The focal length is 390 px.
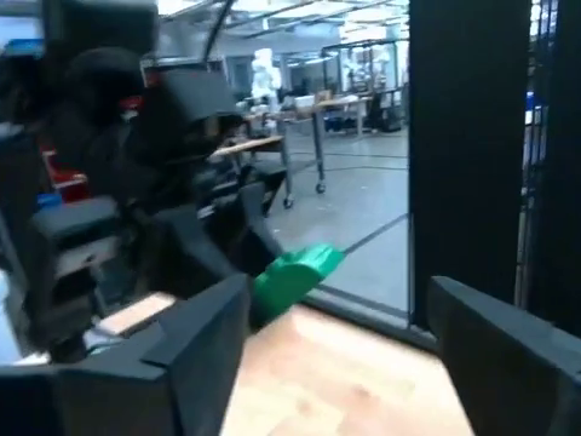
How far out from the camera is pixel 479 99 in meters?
1.342

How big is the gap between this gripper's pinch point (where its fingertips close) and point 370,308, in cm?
224.0

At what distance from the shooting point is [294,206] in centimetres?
428.6

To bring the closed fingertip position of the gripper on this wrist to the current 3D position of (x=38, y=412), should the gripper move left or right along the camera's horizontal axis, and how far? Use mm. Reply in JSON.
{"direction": "left", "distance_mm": 38}

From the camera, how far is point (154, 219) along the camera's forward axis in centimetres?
22.0

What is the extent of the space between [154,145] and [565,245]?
146.4cm

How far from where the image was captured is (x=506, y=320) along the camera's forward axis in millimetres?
74

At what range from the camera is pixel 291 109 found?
4072 mm

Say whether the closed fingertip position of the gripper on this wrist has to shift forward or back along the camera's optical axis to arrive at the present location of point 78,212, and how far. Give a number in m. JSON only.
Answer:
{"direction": "forward", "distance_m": 0.090}

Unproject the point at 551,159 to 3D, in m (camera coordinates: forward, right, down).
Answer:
(1.227, 0.851, -0.192)

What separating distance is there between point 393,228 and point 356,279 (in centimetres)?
90.7

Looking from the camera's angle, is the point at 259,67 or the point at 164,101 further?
the point at 259,67

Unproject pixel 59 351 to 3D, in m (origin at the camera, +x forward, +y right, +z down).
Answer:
(0.634, -0.369, 0.215)

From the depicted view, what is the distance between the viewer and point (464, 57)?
1345 millimetres

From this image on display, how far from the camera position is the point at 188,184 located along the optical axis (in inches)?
9.85

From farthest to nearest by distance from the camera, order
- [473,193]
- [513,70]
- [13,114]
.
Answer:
1. [473,193]
2. [513,70]
3. [13,114]

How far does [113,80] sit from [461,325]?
240 mm

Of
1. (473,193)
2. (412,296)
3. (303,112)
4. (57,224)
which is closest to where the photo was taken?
(57,224)

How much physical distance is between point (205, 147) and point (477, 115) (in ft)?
4.499

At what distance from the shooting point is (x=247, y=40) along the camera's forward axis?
510.3 cm

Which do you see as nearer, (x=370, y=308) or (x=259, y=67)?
(x=370, y=308)

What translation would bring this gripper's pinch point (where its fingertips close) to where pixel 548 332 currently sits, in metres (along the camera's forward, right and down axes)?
(-0.039, 0.033, 0.002)

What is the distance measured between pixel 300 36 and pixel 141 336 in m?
5.690

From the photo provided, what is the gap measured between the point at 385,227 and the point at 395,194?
94.8 centimetres

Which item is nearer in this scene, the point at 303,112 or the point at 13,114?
the point at 13,114

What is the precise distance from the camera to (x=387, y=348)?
63.0cm

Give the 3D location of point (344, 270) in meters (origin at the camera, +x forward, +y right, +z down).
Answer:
(2.741, 0.384, 0.372)
